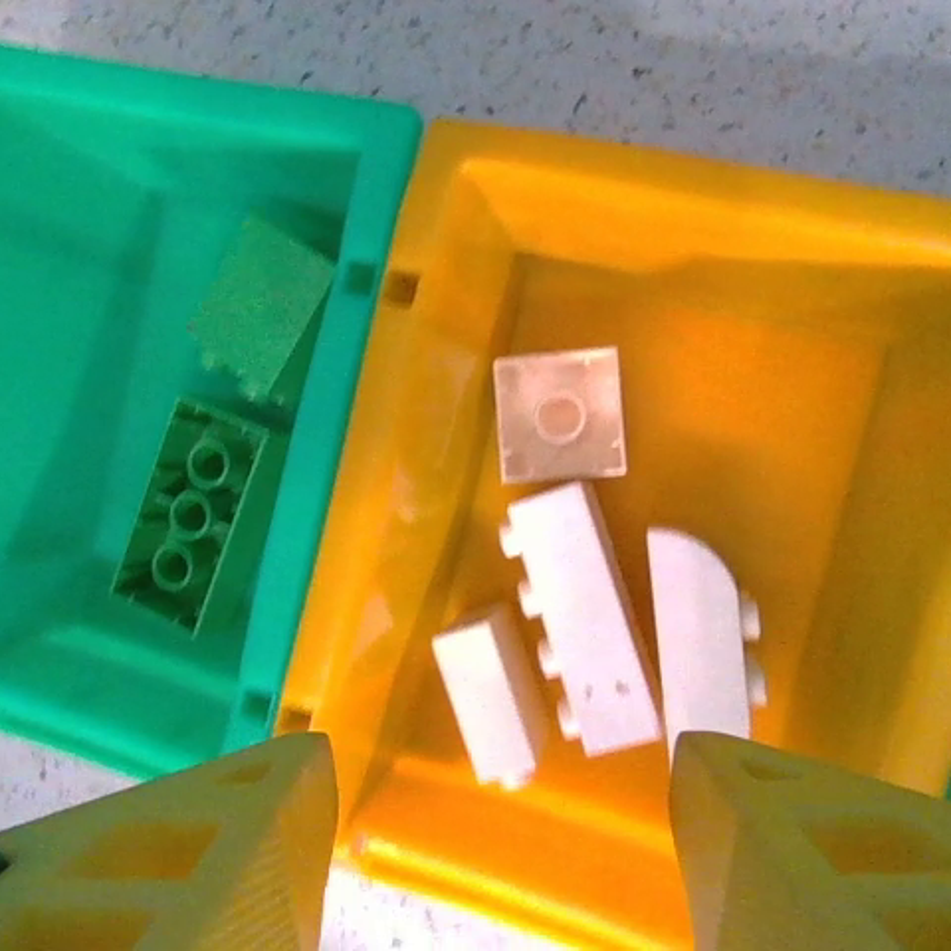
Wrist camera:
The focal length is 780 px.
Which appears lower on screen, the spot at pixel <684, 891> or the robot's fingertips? the spot at pixel <684, 891>
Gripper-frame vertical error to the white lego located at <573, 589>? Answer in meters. down 0.033 meters
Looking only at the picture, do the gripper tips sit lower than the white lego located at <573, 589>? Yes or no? yes
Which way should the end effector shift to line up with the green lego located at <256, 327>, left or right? left
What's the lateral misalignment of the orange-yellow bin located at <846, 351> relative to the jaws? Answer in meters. right 0.092 meters
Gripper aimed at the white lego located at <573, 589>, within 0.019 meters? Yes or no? no
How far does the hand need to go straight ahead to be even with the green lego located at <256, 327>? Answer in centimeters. around 13.4 centimeters
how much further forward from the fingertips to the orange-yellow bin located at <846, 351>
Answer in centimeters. around 13.0 centimeters
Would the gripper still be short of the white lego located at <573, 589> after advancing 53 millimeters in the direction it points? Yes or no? yes
